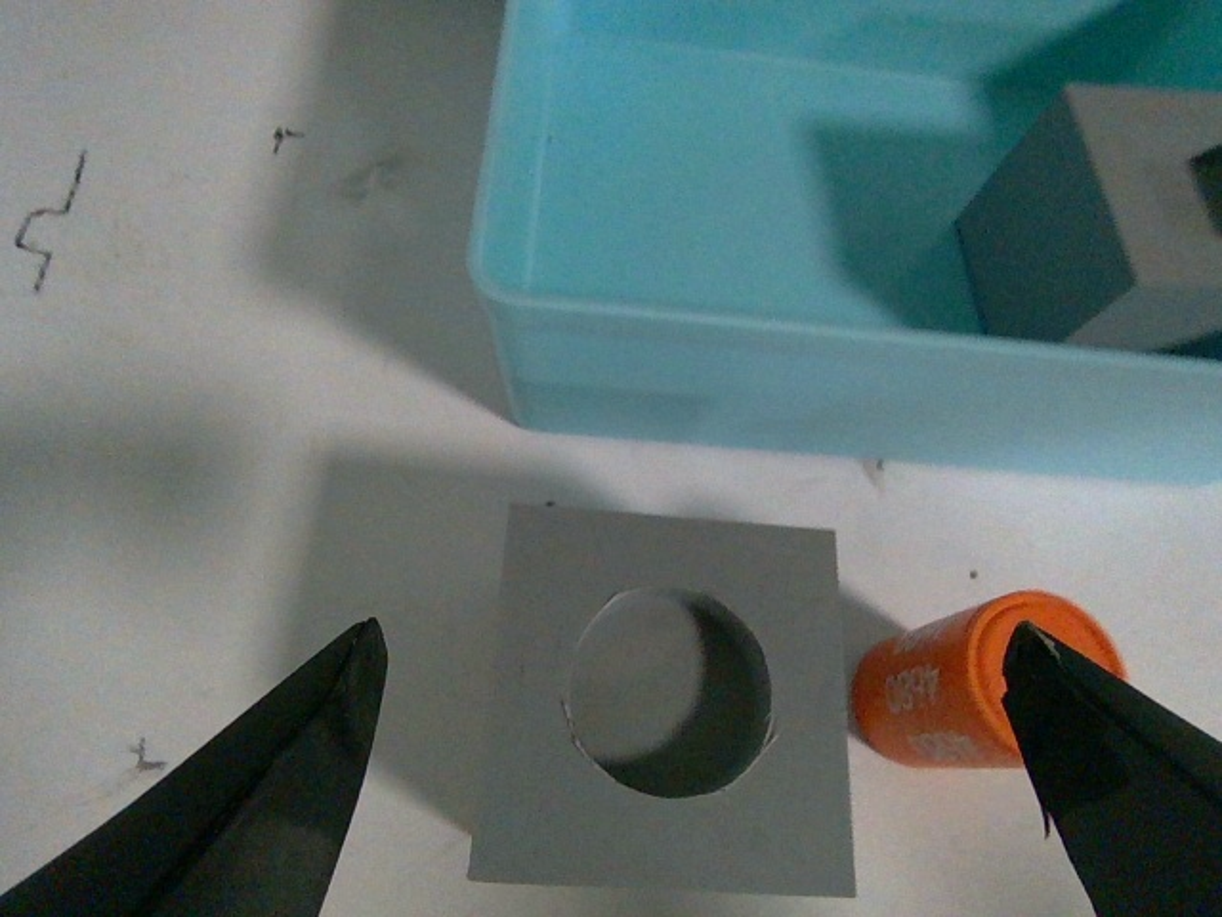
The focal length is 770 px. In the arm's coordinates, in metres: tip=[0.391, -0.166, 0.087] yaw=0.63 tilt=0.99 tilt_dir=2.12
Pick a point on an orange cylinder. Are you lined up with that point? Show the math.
Orange cylinder: at (948, 692)
Going straight down, the gripper lands at: (590, 730)
Gap right in the picture ≈ 0.097 m
Gap up in the picture ≈ 0.012 m
Picture right, in the arm's axes = (cos(yaw), sin(yaw)) = (cos(0.63), sin(0.63)) = (0.808, 0.589)
Picture up, in the arm's axes = (-sin(yaw), cos(yaw)) = (-0.589, 0.808)
Move = gap right × picture right + gap up × picture up = 0.097 × (0.808, 0.589) + 0.012 × (-0.589, 0.808) = (0.071, 0.067) m
Target = tip + move = (0.391, -0.166) + (0.071, 0.067) = (0.462, -0.099) m
Length of the move = √(0.071² + 0.067²) = 0.098 m
Lined up (within 0.02 m)? 0.098 ≥ 0.02, so no
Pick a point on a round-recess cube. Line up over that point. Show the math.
Round-recess cube: at (554, 763)
Going straight down, the gripper lands at: (590, 730)
Gap right in the picture ≈ -0.009 m
Gap up in the picture ≈ -0.009 m
Picture right, in the arm's axes = (cos(yaw), sin(yaw)) = (cos(0.63), sin(0.63)) = (0.808, 0.589)
Picture up, in the arm's axes = (-sin(yaw), cos(yaw)) = (-0.589, 0.808)
Move = gap right × picture right + gap up × picture up = -0.009 × (0.808, 0.589) + (-0.009) × (-0.589, 0.808) = (-0.002, -0.013) m
Target = tip + move = (0.391, -0.166) + (-0.002, -0.013) = (0.389, -0.179) m
Length of the move = √((-0.002)² + (-0.013)²) = 0.013 m
Lined up already (within 0.02 m)? 0.013 < 0.02, so yes
